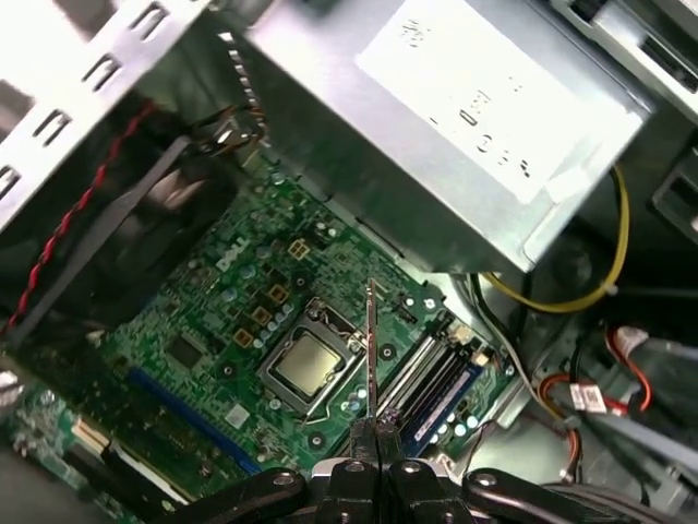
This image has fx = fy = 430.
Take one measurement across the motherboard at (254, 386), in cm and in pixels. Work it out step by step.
Physical size ~ 18.5 cm
Edge pixels: (154, 472), (398, 264)
Apparent size = sqrt((398 - 154)**2 + (472 - 264)**2) = 321 px
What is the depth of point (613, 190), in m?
0.243
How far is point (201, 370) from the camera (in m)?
0.283
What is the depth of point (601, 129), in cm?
15.5
